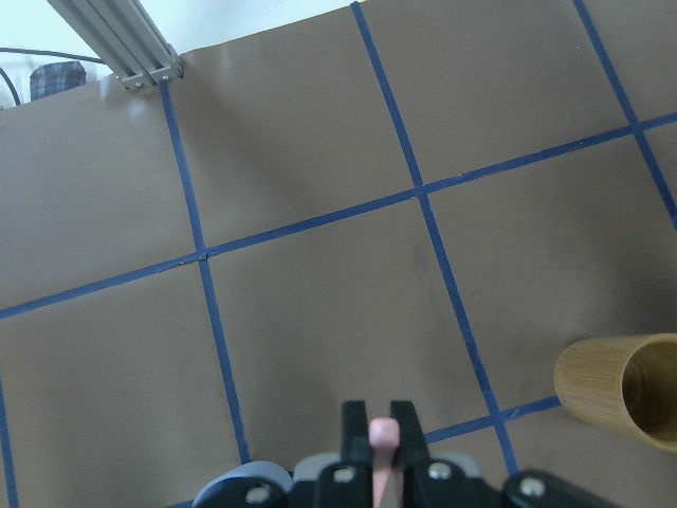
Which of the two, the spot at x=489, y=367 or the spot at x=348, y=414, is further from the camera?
The spot at x=489, y=367.
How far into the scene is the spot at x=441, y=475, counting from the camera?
Around 0.11 metres.
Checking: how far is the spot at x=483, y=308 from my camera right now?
Around 0.49 metres.
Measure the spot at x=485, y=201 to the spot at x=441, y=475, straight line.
Around 0.43 metres.
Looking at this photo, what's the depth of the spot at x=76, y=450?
Around 0.49 metres.
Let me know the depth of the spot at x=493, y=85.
Around 0.54 metres.
